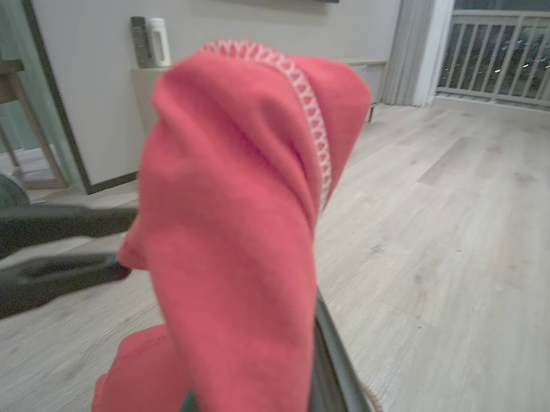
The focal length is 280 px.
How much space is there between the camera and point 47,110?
124.6 centimetres

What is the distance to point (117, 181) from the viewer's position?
4.872 feet

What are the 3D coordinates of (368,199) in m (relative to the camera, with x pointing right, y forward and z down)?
(0.448, 1.374, -0.030)

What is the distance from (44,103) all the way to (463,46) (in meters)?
4.370

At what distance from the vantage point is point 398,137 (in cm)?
237.4

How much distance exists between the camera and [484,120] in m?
3.098

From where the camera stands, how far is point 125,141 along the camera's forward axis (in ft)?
4.760

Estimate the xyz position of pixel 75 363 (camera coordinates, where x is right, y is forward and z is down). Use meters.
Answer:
(-0.458, 0.643, 0.364)

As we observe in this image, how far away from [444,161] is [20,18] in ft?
7.517

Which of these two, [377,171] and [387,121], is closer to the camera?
[377,171]

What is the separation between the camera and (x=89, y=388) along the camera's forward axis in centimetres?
58.9

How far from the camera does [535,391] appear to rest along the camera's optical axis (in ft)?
1.946

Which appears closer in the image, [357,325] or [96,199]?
[357,325]

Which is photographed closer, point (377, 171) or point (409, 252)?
point (409, 252)

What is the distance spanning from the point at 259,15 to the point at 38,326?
1911 mm

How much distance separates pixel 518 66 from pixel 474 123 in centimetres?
123.7

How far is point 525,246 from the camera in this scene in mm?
1064
